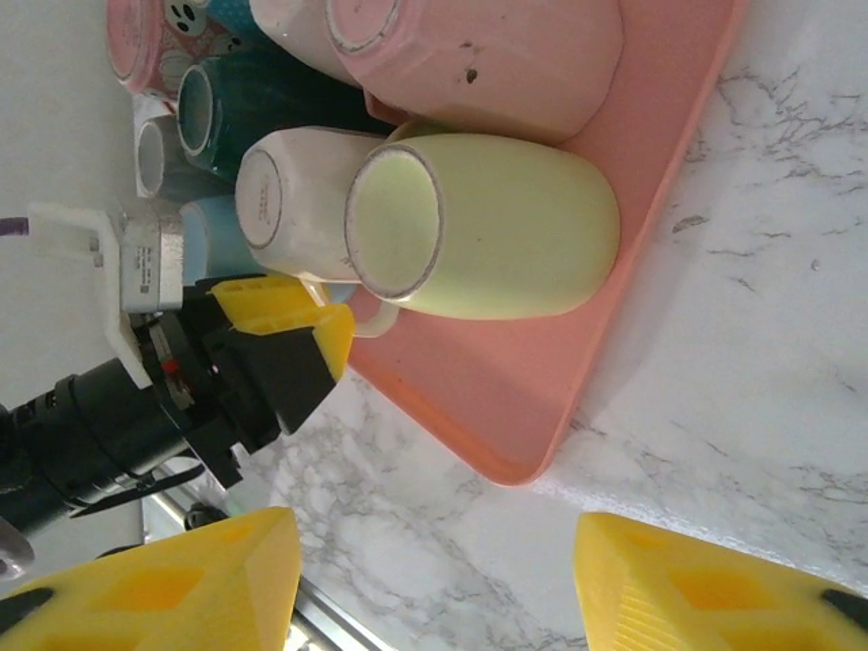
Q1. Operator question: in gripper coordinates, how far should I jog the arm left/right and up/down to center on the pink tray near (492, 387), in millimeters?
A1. 31 mm right, 84 mm down.

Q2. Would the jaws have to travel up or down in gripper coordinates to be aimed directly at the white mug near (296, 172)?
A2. Up.

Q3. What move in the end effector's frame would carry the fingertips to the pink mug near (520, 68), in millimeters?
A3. 31 mm right, 78 mm up, 158 mm forward.

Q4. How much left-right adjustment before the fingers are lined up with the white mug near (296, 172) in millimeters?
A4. 62 mm left.

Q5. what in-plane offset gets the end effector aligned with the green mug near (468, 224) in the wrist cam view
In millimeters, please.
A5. 10 mm right, 28 mm up.

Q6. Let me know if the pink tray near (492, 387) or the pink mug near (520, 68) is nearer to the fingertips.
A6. The pink mug.

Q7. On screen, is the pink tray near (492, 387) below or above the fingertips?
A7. Above.

